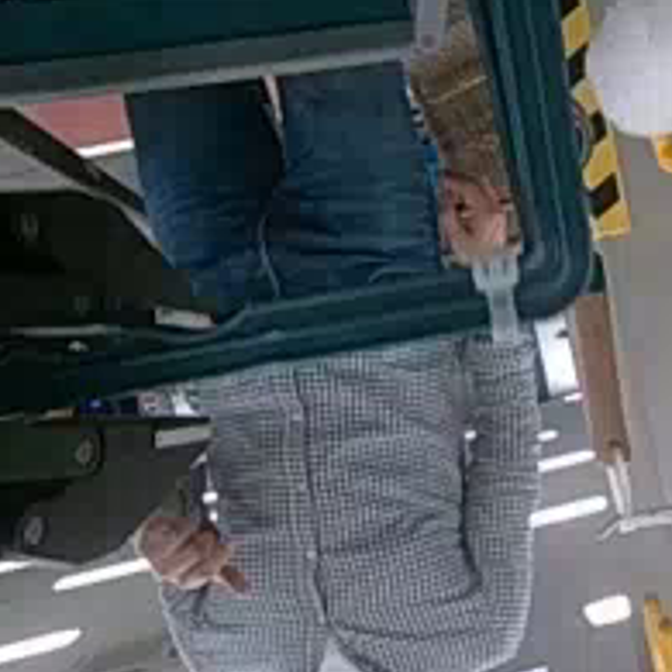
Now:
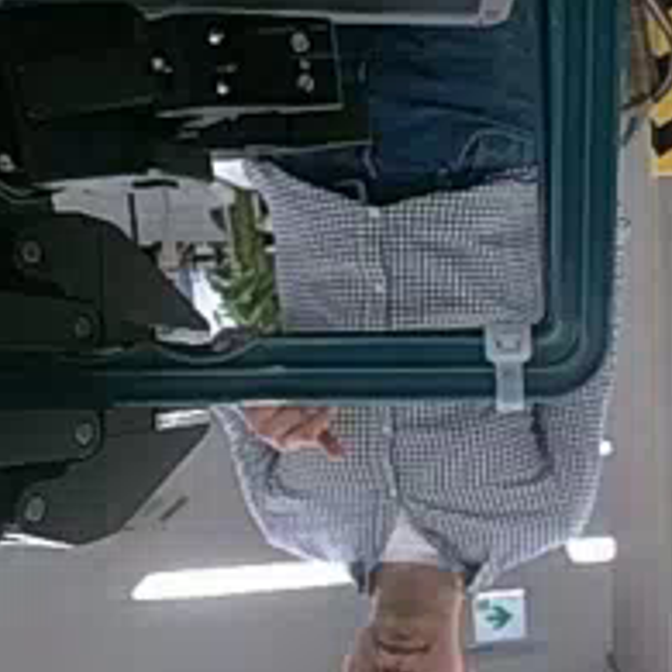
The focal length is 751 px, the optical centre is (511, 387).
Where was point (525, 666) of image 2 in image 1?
out of view
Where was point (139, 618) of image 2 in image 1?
out of view
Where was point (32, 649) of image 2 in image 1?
out of view
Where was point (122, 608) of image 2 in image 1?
out of view
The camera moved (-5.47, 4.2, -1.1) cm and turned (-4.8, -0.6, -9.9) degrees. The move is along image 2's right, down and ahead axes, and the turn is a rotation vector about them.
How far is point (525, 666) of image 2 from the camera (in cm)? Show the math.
Same point in image 1: out of view, so can't triangulate
Depth by eye ≈ 307.5 cm
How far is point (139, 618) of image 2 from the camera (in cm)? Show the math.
Same point in image 1: out of view, so can't triangulate
Depth by eye ≈ 345.0 cm
